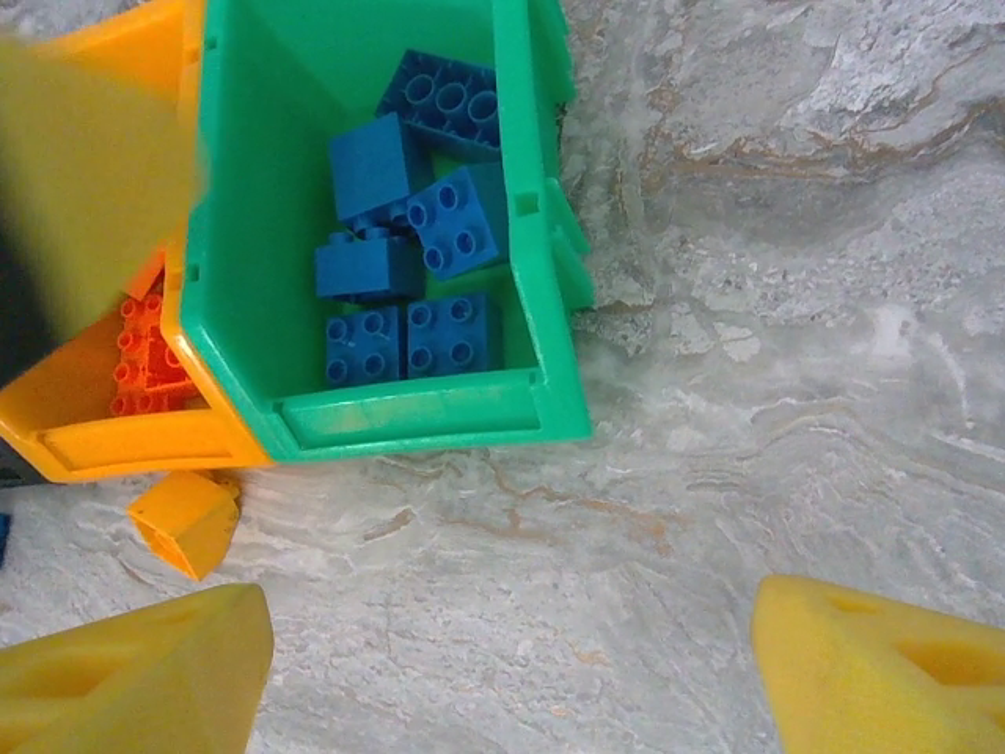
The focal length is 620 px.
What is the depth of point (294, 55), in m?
0.252
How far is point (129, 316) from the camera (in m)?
0.287
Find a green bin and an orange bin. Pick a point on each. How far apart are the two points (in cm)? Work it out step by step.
Green bin: pixel (299, 71), depth ≈ 25.5 cm
Orange bin: pixel (57, 423), depth ≈ 26.2 cm
Difference across the image ≈ 18.3 cm
Depth difference = 26.2 − 25.5 = 0.7 cm
Distance = √(difference across the image² + depth difference²) = √(18.3² + 0.7²) = 18.3 cm
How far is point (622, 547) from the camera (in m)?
0.212
